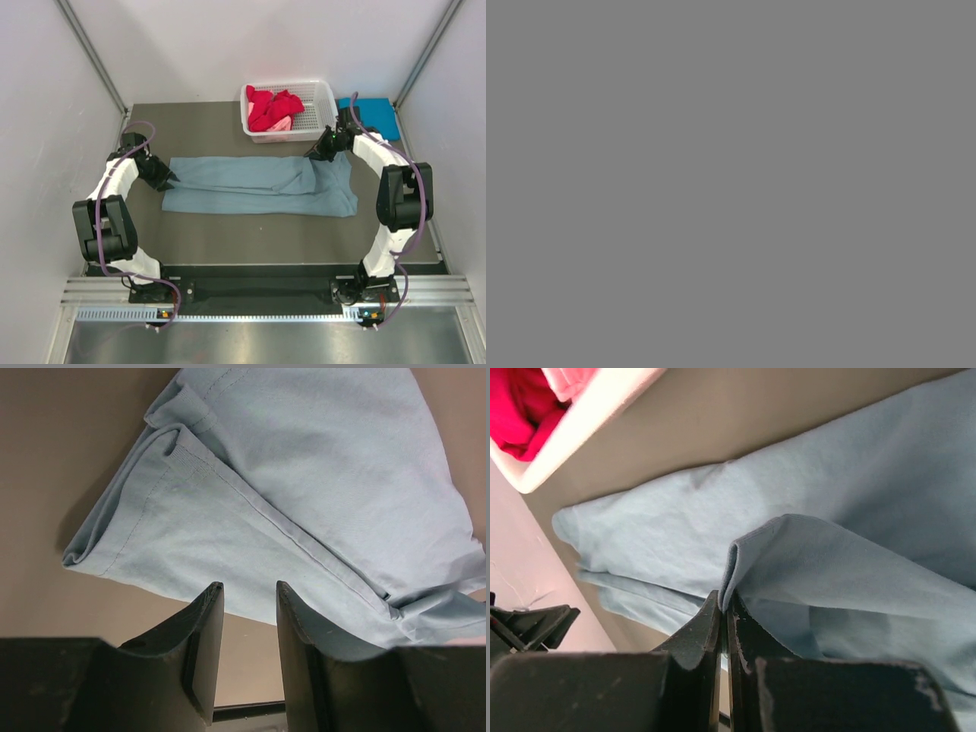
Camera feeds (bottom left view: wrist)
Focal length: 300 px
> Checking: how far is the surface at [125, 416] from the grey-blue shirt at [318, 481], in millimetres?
About 135 mm.
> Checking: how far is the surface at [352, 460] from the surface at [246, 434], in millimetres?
About 92 mm.
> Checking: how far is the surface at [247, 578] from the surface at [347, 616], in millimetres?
About 192 mm.
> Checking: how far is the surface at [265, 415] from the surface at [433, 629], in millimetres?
About 502 mm.
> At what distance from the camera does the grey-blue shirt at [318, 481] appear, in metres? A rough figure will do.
That's 0.22 m.
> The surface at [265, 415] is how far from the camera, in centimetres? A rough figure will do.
I'd estimate 17 cm.
